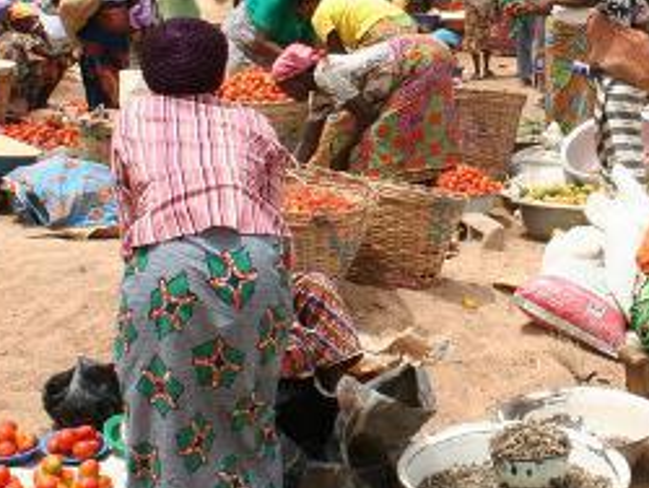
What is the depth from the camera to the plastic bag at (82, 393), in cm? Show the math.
Edges: (41, 394), (122, 394)
Real span across the view ~ 26.1 cm
Apparent span = 122 - 41 = 81 px
Focal length ~ 1290 px
Distance from the camera = focal length * real span / apparent span = 1290 * 26.1 / 81 = 415.7 cm
